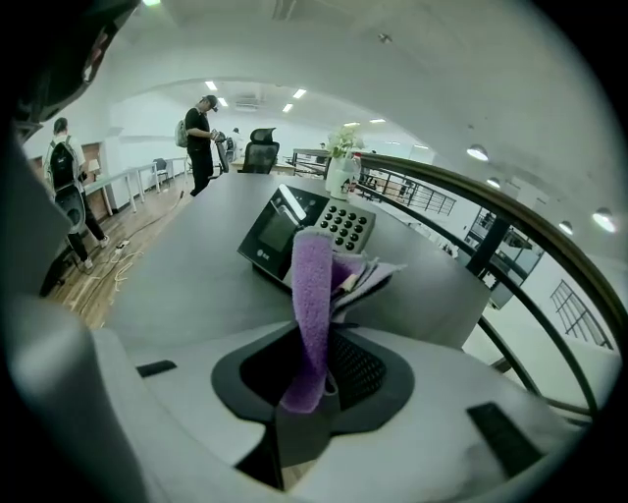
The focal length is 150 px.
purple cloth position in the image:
(315,294)
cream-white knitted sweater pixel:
not in frame
